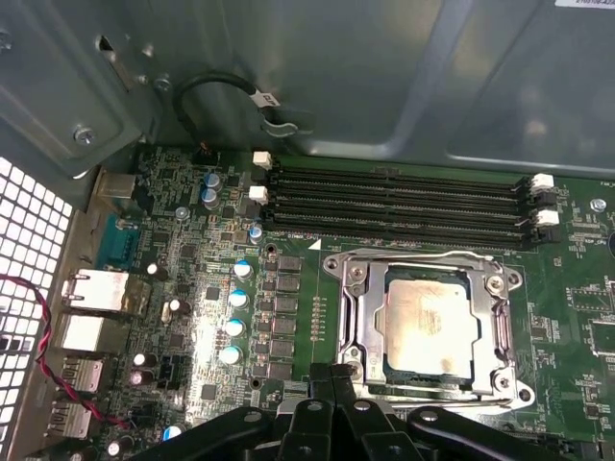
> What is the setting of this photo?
Inside an open computer case
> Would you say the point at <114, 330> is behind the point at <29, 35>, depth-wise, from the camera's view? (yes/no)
yes
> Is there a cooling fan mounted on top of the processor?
No, the top of the processor is bare.
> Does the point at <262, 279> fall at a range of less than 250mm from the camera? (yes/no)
yes
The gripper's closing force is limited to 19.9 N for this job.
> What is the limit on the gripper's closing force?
19.9 N
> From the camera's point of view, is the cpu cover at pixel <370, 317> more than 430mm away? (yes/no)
no
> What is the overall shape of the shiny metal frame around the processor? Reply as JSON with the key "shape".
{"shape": "rectangular"}
